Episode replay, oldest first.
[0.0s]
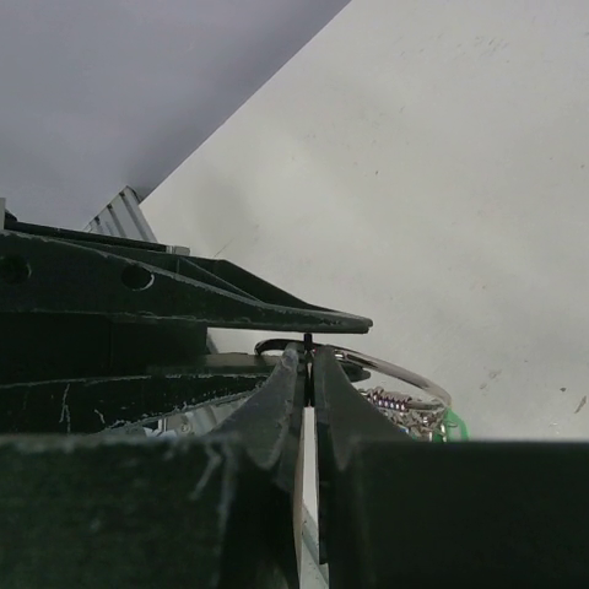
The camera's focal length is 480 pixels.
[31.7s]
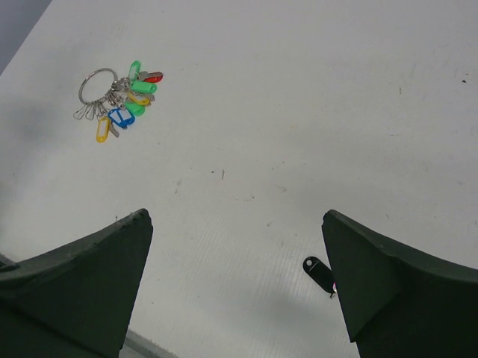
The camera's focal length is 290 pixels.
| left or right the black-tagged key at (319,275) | right |
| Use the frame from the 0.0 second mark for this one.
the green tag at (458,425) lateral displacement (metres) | right by 0.117 |
